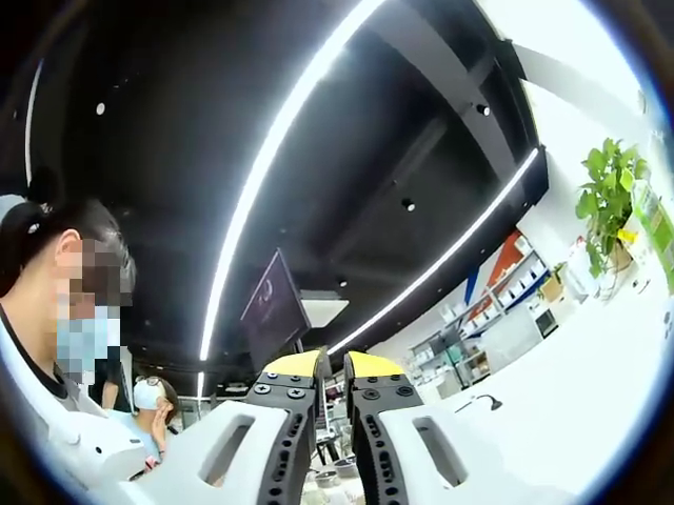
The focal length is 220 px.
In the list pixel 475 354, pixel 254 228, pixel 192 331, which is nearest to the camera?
pixel 254 228

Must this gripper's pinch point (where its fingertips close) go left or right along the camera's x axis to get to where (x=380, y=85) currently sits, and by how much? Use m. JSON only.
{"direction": "right", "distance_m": 0.434}

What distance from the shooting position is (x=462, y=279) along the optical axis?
4.91m

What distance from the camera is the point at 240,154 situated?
1854 mm

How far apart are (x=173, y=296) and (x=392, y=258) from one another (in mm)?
3643

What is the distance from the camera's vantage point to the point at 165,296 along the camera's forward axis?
2.77 metres

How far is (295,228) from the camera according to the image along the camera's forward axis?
2.67 meters

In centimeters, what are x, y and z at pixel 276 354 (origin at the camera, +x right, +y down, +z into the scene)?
(-24.8, 43.6, 84.9)

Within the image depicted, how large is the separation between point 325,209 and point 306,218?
0.808ft

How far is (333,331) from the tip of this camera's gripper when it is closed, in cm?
495.8

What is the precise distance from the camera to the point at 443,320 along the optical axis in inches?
198.01

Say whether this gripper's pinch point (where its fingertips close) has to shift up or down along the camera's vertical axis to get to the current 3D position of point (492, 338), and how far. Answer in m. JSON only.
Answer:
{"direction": "down", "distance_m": 0.569}

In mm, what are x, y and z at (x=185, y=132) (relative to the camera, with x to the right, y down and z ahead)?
(-1382, -1110, 1495)

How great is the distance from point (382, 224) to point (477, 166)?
1.75 metres

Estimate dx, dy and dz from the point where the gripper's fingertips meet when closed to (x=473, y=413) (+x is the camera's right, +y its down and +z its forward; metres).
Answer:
(0.414, 0.445, 0.314)

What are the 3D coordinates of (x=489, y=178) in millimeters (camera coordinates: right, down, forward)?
(2500, -1186, 2823)

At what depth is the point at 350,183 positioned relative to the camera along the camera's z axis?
243.1 centimetres

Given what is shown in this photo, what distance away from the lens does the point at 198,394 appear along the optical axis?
17.255 feet

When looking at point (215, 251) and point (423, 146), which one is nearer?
point (423, 146)

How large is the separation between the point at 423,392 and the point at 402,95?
400.6 cm

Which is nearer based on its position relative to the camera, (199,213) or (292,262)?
(199,213)

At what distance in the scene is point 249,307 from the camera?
42.54 inches

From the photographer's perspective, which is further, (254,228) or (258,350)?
(254,228)

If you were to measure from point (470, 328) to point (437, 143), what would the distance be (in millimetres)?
4245

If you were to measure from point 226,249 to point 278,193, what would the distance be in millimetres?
811

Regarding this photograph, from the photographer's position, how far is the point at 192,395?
5291mm

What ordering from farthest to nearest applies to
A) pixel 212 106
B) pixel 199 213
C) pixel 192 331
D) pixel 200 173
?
pixel 192 331, pixel 199 213, pixel 200 173, pixel 212 106
